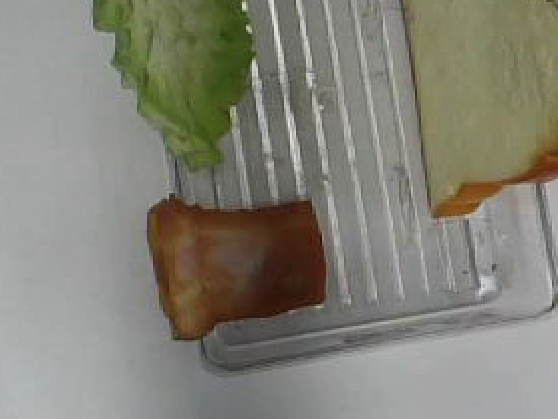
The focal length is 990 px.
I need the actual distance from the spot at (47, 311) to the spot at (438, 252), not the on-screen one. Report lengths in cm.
15.3
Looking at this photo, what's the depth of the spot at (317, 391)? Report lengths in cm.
39.0
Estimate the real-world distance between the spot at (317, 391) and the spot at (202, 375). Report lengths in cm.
4.5
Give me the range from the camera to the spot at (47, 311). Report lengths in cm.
38.2
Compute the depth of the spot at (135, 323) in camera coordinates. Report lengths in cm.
38.5
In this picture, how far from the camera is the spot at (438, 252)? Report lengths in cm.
40.2
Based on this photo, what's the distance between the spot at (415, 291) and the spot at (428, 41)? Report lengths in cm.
10.0
